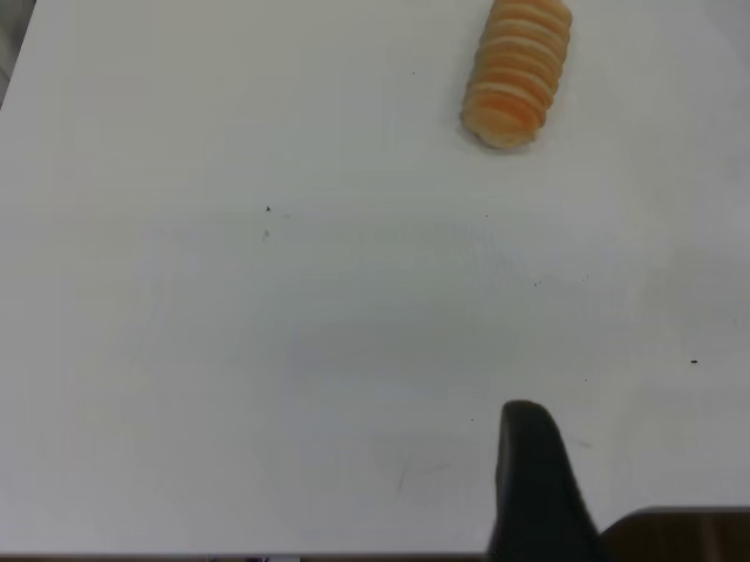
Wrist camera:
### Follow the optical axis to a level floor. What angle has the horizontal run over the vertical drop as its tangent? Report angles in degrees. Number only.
28

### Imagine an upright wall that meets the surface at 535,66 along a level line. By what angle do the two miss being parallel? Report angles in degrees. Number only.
71

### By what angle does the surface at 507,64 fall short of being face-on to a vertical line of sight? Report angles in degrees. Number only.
10

